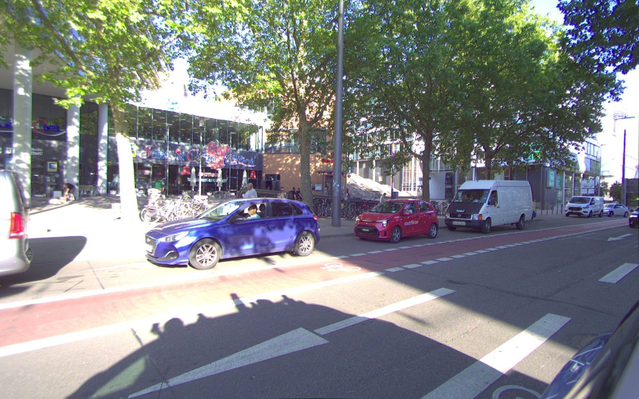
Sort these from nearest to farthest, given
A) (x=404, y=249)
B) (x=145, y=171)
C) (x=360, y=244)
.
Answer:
(x=404, y=249) < (x=360, y=244) < (x=145, y=171)

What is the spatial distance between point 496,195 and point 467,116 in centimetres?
823

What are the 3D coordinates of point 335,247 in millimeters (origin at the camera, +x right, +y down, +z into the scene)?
(593, 1477, 9806)

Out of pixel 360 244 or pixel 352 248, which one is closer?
pixel 352 248

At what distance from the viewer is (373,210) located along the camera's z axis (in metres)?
11.9

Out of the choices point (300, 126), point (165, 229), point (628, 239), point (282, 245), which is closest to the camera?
point (165, 229)

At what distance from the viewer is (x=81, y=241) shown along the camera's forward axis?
9.00 metres

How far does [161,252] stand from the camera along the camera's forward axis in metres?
6.51

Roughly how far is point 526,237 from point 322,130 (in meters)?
10.5

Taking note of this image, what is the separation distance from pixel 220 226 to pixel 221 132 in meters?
49.2

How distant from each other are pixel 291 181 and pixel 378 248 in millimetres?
35581

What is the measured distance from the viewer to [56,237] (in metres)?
9.54

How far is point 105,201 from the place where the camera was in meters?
26.3

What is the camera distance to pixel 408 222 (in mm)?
11624

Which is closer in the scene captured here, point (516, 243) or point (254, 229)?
point (254, 229)

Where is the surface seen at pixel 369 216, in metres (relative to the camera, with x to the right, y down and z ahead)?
(1.87, 0.70, 11.46)

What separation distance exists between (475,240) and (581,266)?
14.5ft

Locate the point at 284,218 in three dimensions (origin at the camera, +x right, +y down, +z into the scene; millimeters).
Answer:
(-759, 550, 8113)

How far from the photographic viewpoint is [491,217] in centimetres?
1513

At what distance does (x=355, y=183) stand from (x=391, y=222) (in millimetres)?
58596

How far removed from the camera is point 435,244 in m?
10.7

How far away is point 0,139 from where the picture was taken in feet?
88.9

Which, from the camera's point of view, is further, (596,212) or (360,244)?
(596,212)
